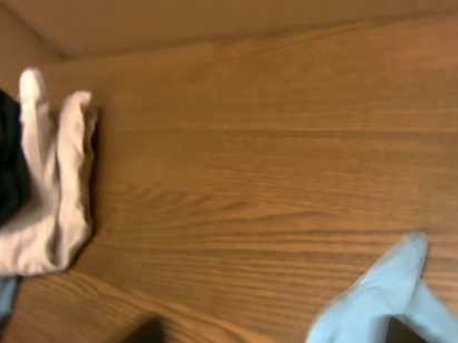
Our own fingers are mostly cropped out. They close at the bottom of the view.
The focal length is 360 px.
Operator: How far back from the lens is the beige cloth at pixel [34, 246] in cm? Round it. Answer in JSON.
Robot: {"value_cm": 44}
Operator: Looking down from my wrist, is the beige cloth off to my left? Answer in JSON.
Robot: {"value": true}
